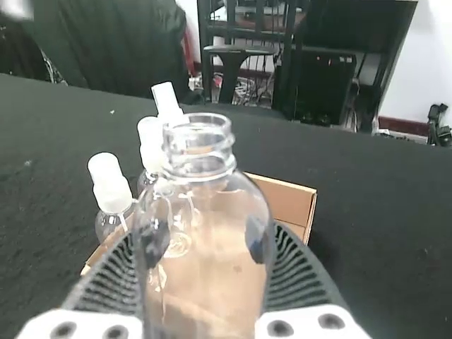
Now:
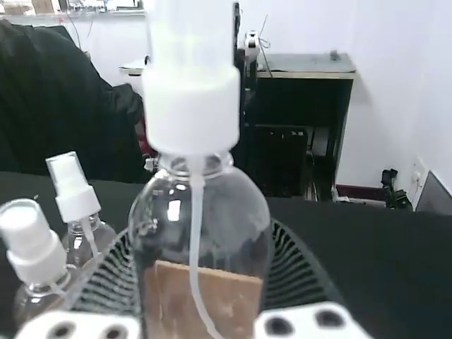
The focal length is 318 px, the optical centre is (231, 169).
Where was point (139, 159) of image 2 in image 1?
[186, 80]
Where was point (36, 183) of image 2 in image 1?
[111, 100]
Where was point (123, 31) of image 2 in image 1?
out of view
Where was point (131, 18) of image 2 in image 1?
out of view
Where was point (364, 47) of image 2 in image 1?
out of view
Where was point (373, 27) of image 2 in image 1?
out of view
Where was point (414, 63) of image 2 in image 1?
out of view
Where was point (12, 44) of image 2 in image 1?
out of view
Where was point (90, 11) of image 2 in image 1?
out of view
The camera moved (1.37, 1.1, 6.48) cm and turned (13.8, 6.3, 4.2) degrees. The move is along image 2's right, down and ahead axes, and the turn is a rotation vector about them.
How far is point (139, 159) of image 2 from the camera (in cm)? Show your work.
Match in image 1: (186, 80)
Lens distortion: small
Without the rotation = (186, 80) rotated by (-13.8, -6.3, -4.2) degrees = (148, 162)
Parallax in x = 148 - 139 = 9 px, too small to triangulate
Depth by eye ~ 104.4 cm
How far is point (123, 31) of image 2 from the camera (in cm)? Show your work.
Match in image 1: out of view, so can't triangulate
Depth by eye ~ 203.7 cm
